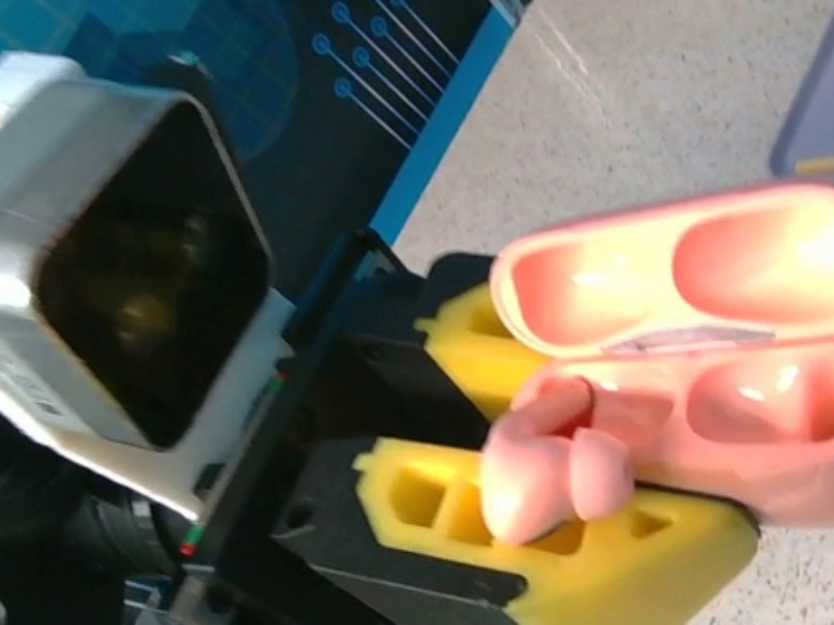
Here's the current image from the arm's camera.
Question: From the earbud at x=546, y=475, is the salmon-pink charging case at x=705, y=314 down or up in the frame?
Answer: up

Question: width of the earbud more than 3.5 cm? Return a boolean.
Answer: false

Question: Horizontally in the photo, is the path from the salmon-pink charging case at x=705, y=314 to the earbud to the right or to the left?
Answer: left

